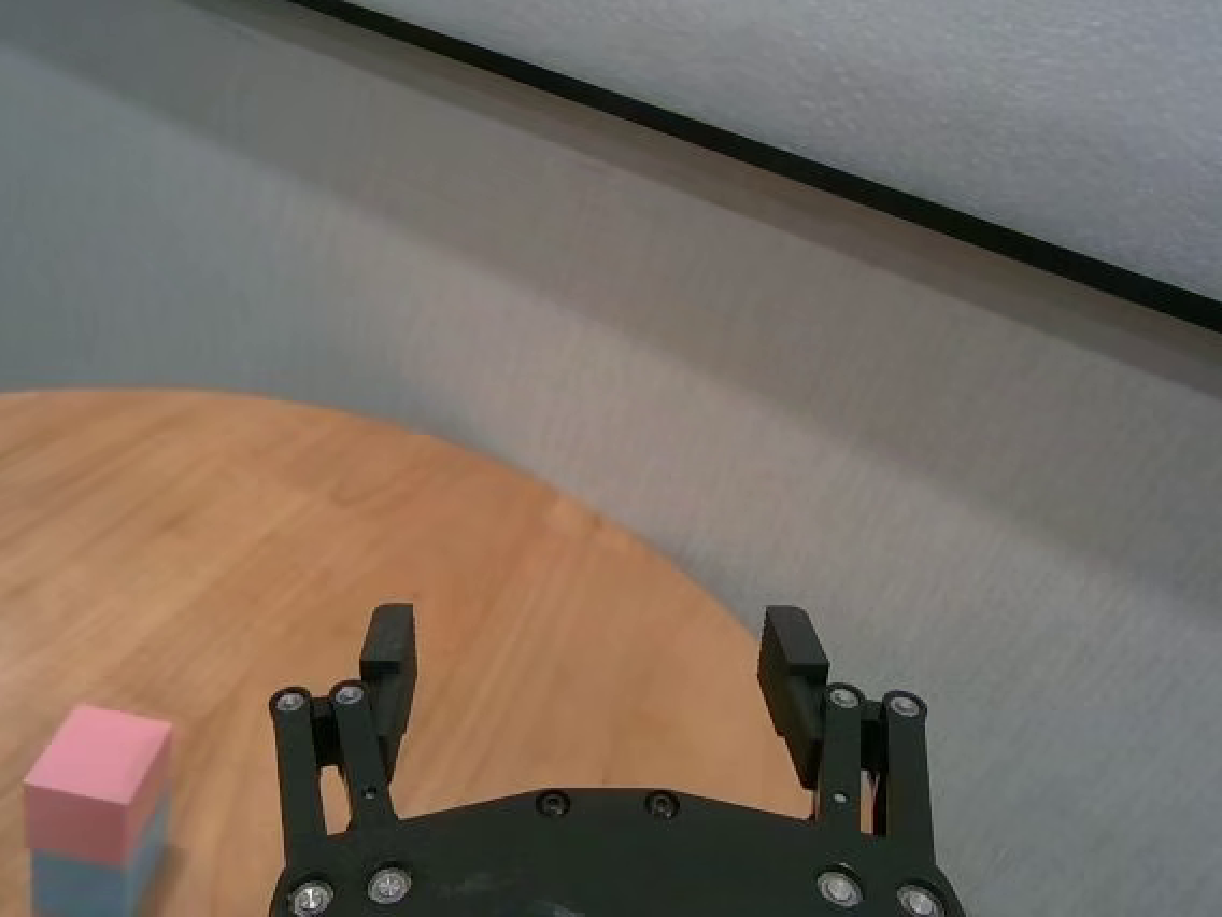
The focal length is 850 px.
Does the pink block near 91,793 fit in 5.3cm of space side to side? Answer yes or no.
Yes
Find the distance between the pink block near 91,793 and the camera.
23.8cm
